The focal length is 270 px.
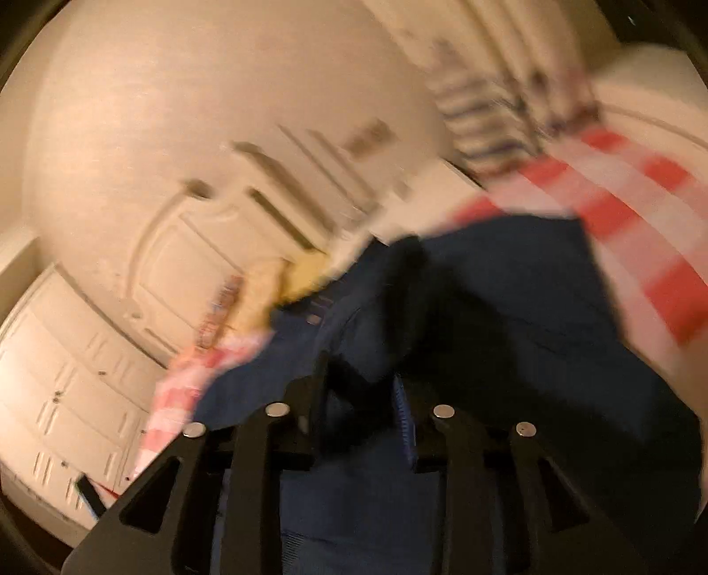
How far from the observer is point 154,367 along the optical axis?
181.1cm

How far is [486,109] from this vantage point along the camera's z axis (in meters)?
0.497

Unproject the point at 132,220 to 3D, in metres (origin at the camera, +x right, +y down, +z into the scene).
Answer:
(-1.207, -0.393, 1.067)

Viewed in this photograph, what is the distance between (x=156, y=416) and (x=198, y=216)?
0.860 meters

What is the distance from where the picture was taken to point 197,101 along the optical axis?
2.437 ft

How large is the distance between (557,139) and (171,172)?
1.337m

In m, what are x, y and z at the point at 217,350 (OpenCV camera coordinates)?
(-0.313, 0.130, 0.549)

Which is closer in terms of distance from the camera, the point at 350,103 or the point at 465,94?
the point at 465,94

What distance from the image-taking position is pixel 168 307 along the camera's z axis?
4.548 feet

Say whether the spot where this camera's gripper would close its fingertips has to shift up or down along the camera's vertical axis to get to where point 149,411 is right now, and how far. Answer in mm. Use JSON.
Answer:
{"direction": "down", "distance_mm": 917}

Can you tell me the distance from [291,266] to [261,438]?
1.115 meters

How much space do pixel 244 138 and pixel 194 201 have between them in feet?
1.141

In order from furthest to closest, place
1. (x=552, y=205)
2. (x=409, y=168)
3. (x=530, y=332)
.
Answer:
(x=409, y=168)
(x=552, y=205)
(x=530, y=332)

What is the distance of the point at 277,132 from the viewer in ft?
2.809

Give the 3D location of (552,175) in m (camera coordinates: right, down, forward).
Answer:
(0.227, -0.136, 0.234)

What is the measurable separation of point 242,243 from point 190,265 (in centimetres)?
35.2

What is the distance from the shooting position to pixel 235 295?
3.335 ft

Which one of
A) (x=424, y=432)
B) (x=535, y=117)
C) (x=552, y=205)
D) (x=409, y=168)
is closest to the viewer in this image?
(x=424, y=432)

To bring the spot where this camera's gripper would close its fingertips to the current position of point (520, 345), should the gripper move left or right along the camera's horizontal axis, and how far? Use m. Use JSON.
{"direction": "right", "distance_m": 0.090}

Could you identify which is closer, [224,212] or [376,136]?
[376,136]

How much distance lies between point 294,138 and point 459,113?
60.0 cm

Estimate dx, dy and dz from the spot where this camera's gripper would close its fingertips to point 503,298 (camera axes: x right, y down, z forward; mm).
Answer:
(93, -33, 29)

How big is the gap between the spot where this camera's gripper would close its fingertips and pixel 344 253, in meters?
0.770

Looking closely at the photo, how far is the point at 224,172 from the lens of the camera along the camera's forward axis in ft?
3.106

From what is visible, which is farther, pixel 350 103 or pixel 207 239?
pixel 207 239

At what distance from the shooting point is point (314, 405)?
3.16 inches

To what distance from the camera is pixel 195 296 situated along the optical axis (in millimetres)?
1317
